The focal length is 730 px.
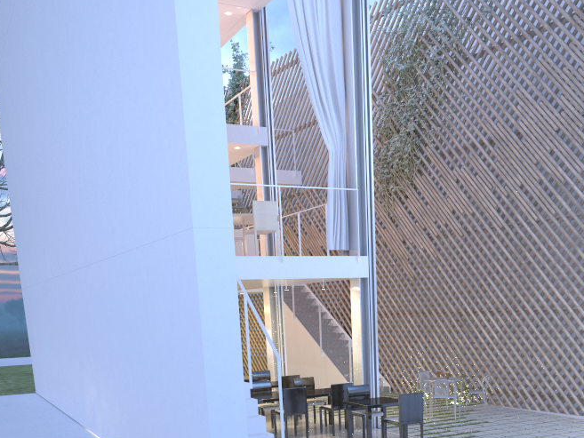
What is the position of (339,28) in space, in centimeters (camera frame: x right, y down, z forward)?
(37, -133, 630)

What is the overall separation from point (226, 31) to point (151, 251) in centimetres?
475

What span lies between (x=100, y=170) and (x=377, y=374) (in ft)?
8.33

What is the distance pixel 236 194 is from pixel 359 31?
5655 mm

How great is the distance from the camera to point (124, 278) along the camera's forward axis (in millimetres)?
4819

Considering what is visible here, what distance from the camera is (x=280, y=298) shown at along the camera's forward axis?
7.76 meters

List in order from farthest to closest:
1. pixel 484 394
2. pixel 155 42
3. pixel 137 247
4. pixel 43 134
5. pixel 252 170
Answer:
pixel 252 170 → pixel 43 134 → pixel 484 394 → pixel 137 247 → pixel 155 42

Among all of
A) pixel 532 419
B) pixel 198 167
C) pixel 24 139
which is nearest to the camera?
pixel 198 167

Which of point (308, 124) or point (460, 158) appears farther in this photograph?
point (308, 124)

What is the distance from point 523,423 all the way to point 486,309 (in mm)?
1589

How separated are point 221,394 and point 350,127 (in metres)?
3.19

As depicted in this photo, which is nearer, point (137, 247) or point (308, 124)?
point (137, 247)

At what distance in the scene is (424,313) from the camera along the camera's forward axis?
815 cm

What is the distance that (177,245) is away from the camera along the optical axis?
3.76 meters

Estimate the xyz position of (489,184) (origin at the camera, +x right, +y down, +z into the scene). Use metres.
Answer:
(1.86, -0.31, 7.32)

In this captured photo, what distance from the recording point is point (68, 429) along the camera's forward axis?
671 centimetres

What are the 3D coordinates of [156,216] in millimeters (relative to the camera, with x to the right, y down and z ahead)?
(-698, 6, 4082)

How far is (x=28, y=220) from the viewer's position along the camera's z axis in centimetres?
889

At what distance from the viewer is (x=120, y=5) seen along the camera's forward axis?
14.7 feet

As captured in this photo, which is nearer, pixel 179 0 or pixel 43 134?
pixel 179 0

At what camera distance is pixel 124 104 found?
14.8ft

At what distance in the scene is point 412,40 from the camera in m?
8.32

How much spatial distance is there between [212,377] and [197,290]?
398 mm
